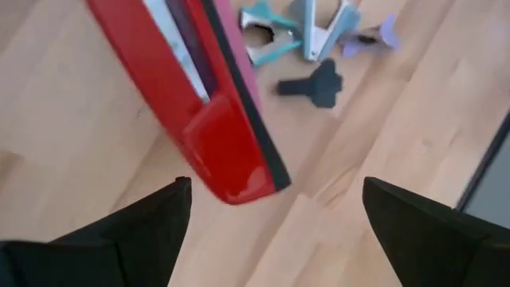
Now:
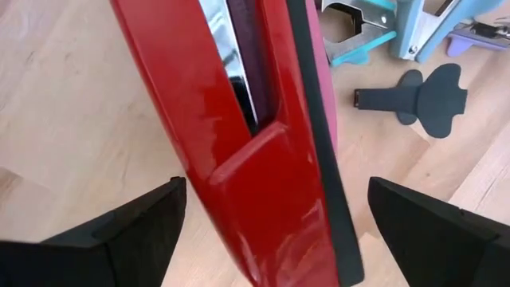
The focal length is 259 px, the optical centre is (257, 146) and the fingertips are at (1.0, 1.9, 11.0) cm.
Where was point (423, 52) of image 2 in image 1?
[322, 54]
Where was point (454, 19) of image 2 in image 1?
[337, 31]
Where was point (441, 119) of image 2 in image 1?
[329, 95]
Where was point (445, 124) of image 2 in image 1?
[331, 99]
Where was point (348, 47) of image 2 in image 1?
[266, 51]
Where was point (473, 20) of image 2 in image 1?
[353, 32]
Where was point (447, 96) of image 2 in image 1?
[330, 80]
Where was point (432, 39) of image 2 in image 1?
[326, 45]
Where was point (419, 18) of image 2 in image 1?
[314, 31]
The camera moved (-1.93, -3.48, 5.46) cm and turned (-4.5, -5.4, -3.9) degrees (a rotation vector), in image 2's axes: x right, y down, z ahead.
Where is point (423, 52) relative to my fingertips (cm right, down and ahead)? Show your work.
In image 1: (322, 54)
Lens distortion: small
Without the rotation = (322, 54) rotated by (4.5, 5.4, 3.9) degrees = (359, 33)
Parallax in x = 359 − 423 = -64 px
Pixels from centre = 359 − 257 = 102 px
Depth = (focal length × move right − pixels from centre × move ahead) ÷ parallax = (259 × (-1.93) − 102 × 5.46) ÷ (-64) = (-499.87 − 556.92) ÷ (-64) = -1056.79 ÷ (-64) = 16.5 cm
Right of the camera ≈ 10.7 cm
Down from the camera ≈ -6.1 cm
From the fingertips = (right, down, depth) − fingertips = (10.7, -6.1, 16.5) − (1.0, 1.9, 11.0) = (9.7, -8.0, 5.5) cm
Is that point where the fingertips would close? no
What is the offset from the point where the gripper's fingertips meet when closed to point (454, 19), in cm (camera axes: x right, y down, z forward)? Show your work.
In image 1: (337, 31)
Lens distortion: small
Without the rotation = (337, 31) rotated by (4.5, 5.4, 3.9) degrees = (378, 8)
Parallax in x = 378 − 454 = -76 px
Pixels from centre = 378 − 257 = 121 px
Depth = (focal length × move right − pixels from centre × move ahead) ÷ parallax = (259 × (-1.93) − 121 × 5.46) ÷ (-76) = (-499.87 − 660.66) ÷ (-76) = -1160.53 ÷ (-76) = 15.3 cm
Right of the camera ≈ 11.8 cm
Down from the camera ≈ -7.6 cm
From the fingertips = (right, down, depth) − fingertips = (11.8, -7.6, 15.3) − (1.0, 1.9, 11.0) = (10.8, -9.5, 4.3) cm
Is that point where the fingertips would close? no
